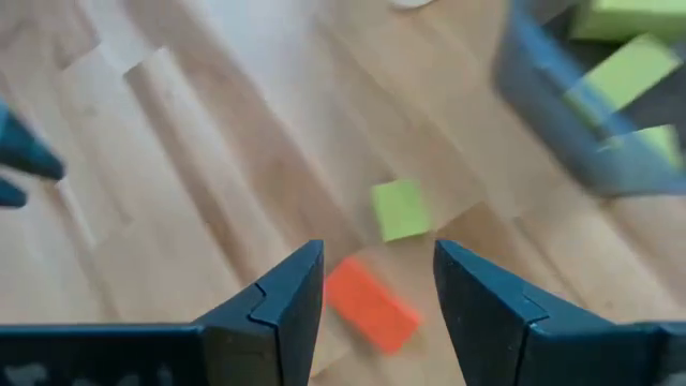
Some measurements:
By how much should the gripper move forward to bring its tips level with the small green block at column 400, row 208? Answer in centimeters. 10.7 centimeters
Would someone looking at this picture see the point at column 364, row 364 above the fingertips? No
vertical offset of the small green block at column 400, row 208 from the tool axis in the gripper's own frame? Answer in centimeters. 2.9 centimeters down
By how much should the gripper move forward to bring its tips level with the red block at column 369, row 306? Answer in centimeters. 8.1 centimeters
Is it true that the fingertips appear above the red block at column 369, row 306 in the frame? Yes
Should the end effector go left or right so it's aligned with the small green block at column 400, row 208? Right
